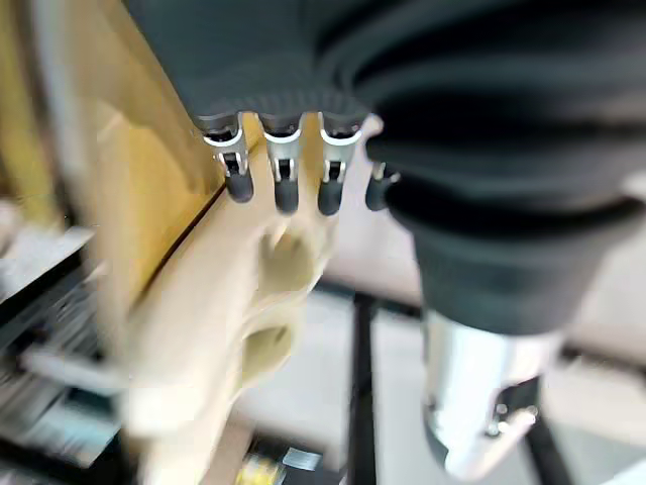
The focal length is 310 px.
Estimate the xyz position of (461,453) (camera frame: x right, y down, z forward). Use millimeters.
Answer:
(67, 99, 165)

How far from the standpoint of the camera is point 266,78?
6.1cm

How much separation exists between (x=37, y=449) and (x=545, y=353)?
0.273 metres

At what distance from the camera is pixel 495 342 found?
4.44 inches

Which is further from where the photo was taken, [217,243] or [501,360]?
[217,243]

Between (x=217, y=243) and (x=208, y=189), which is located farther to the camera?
(x=217, y=243)

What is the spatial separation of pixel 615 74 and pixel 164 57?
79mm

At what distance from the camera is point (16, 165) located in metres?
0.188

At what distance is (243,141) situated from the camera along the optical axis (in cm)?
11.5

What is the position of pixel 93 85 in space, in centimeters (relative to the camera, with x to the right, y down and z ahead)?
(-8.7, -6.5, 11.6)

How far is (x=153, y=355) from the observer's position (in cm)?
17.7

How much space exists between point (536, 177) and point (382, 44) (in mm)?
40

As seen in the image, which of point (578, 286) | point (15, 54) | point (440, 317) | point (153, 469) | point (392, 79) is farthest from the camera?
point (153, 469)

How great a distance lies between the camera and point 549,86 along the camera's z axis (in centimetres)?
4.0

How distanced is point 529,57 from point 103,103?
0.143 metres

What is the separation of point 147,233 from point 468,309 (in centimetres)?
15.5

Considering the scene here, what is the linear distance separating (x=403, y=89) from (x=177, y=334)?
0.176 meters

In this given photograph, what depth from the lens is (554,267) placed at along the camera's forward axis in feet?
0.266

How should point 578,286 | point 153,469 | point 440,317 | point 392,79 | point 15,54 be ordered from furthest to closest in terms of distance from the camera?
1. point 153,469
2. point 15,54
3. point 440,317
4. point 578,286
5. point 392,79

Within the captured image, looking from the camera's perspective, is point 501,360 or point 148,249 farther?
point 148,249

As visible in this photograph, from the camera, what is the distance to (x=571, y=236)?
74 mm

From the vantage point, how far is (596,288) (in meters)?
0.398

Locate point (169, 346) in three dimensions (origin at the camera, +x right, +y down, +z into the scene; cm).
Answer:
(-9.2, 4.8, 18.1)
